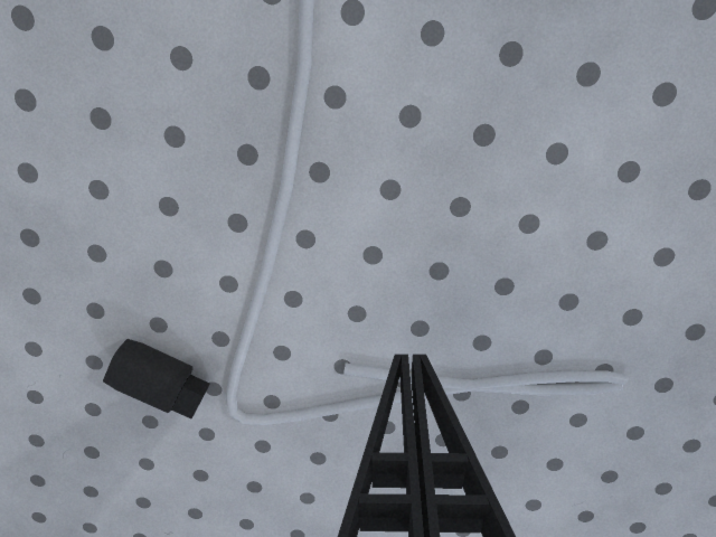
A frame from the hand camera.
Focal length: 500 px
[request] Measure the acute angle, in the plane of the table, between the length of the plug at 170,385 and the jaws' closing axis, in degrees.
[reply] 29 degrees.
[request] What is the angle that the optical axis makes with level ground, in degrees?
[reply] 67 degrees.
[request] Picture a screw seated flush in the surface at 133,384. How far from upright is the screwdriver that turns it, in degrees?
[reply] 0 degrees.
